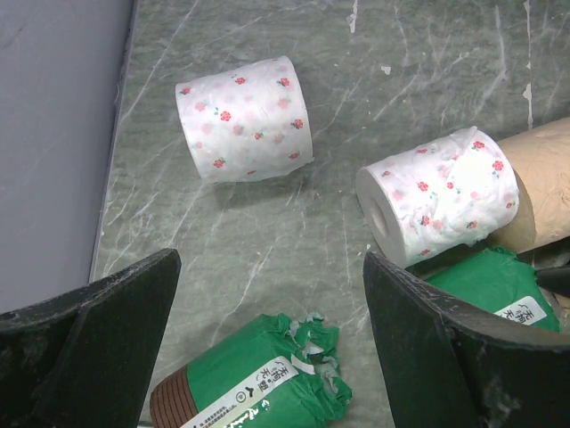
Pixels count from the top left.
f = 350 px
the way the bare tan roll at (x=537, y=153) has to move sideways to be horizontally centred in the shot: left.
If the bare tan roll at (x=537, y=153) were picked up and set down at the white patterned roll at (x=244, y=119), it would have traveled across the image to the left.
